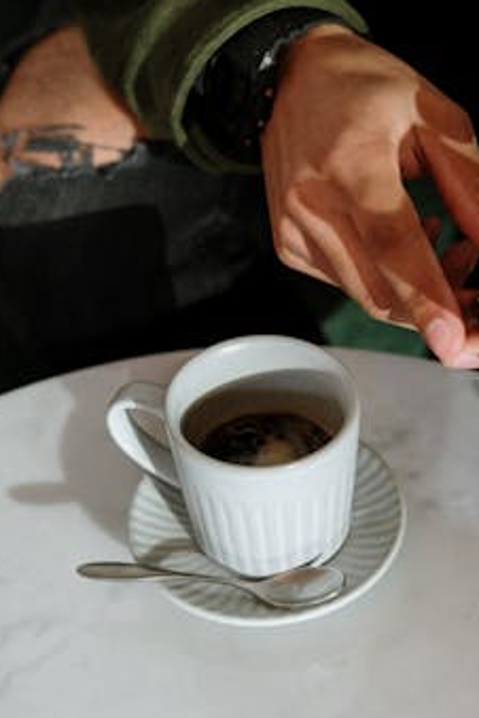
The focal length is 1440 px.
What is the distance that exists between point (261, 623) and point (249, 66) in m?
0.39

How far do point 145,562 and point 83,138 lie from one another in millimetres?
434

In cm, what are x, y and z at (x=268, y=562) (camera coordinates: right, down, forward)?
(1, 10, 72)

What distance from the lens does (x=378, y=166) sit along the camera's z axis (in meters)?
0.83

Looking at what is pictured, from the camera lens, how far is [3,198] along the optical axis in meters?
1.11

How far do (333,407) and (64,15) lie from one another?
0.56 meters

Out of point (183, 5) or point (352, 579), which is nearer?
point (352, 579)

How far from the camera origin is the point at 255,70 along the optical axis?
0.93m

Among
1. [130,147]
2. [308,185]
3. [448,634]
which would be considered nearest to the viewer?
[448,634]

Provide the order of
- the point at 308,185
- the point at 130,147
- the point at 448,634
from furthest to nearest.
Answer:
the point at 130,147 > the point at 308,185 > the point at 448,634

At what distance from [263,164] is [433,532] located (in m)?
0.30

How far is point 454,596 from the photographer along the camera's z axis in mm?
740

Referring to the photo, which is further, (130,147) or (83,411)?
(130,147)

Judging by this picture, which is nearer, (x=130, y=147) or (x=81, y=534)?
(x=81, y=534)

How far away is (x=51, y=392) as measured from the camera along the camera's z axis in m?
0.87

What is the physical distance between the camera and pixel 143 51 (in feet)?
3.24

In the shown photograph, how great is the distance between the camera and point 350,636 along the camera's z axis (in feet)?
2.39

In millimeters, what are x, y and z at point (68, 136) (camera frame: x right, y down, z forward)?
(-127, -166, 1088)

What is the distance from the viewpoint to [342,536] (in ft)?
2.41

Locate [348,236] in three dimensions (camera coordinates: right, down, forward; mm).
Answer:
(63, -71, 832)

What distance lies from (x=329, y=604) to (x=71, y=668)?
13cm

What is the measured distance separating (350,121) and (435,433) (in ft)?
0.63

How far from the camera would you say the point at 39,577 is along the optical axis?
77 centimetres
